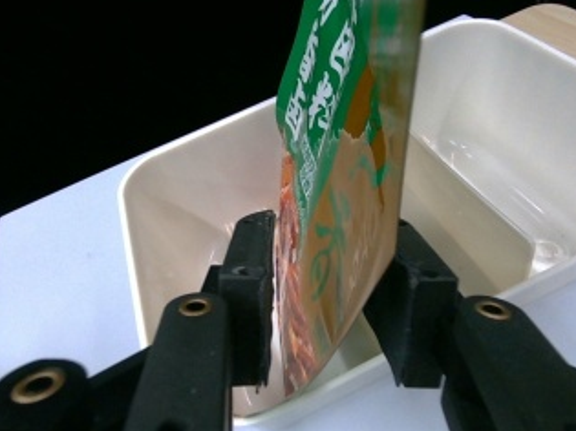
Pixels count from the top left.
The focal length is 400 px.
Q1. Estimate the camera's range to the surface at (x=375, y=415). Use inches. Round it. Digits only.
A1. 8

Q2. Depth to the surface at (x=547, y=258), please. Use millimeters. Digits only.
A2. 232

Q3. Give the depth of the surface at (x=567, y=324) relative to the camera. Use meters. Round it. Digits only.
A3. 0.21

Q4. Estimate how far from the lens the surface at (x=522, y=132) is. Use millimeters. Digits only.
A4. 239

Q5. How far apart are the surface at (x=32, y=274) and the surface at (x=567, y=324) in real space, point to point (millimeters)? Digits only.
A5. 365

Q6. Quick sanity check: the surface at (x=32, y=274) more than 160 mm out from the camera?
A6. yep

